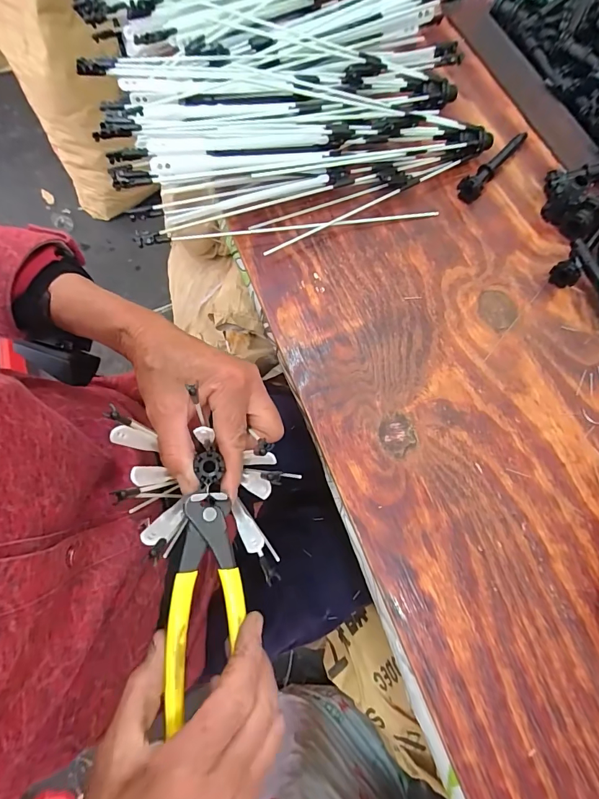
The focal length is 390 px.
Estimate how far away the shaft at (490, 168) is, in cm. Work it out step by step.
Opposite edges: (522, 132), (463, 202)
Real size ≈ 8.4 cm
Apparent size = √((522 - 463)² + (202 - 132)²) = 92 px
Distance from the camera = focal length · real size / apparent size = 390 · 8.4 / 92 = 35.6 cm
